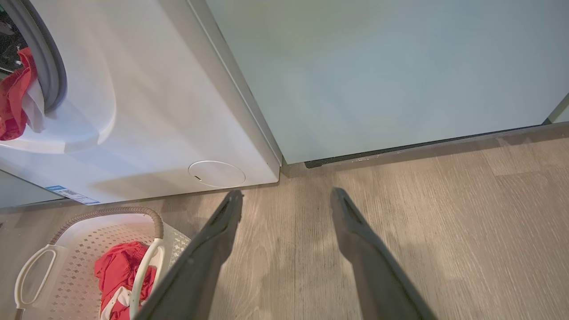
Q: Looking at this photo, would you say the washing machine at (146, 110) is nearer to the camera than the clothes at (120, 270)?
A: Yes.
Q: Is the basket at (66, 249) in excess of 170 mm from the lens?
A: Yes.
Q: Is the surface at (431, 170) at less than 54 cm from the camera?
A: Yes.
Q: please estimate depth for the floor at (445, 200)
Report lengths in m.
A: 0.373 m.
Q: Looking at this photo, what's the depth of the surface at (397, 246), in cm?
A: 35.6 cm.
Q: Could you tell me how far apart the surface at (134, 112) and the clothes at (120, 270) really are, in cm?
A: 34.8 cm.
